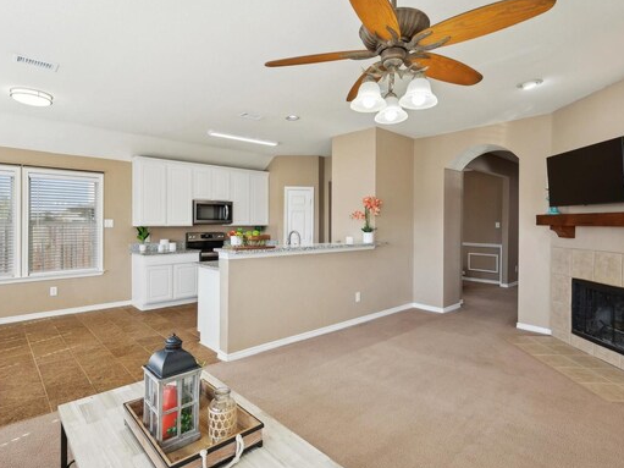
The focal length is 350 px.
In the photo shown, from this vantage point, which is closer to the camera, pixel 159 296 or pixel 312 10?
pixel 312 10

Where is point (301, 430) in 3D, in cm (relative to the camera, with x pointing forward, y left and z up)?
(237, 8, -131)

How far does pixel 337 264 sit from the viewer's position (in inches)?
179

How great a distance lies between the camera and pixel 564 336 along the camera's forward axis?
4149mm

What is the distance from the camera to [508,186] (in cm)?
776

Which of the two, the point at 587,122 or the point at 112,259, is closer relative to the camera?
the point at 587,122

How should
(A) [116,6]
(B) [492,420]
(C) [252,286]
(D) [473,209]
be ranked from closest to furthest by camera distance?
(A) [116,6], (B) [492,420], (C) [252,286], (D) [473,209]

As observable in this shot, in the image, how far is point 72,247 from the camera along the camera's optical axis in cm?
511

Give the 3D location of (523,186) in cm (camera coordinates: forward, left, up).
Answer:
(463, -273, 62)

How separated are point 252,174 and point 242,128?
1.90 meters

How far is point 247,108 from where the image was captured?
13.3 ft

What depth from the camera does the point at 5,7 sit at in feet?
6.87

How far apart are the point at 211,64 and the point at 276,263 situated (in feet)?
6.82

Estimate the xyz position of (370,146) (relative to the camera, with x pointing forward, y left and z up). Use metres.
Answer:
(5.01, -0.83, 1.26)

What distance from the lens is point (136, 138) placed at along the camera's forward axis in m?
5.26

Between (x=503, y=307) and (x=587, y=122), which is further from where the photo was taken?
(x=503, y=307)

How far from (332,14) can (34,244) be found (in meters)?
5.02

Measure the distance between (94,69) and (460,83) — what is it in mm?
2988

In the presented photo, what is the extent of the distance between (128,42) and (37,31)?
59cm

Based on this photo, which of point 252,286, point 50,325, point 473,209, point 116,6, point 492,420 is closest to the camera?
point 116,6

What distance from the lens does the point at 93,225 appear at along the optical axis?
5.29m

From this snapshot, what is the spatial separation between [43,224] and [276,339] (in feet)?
12.4

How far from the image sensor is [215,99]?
3.76m
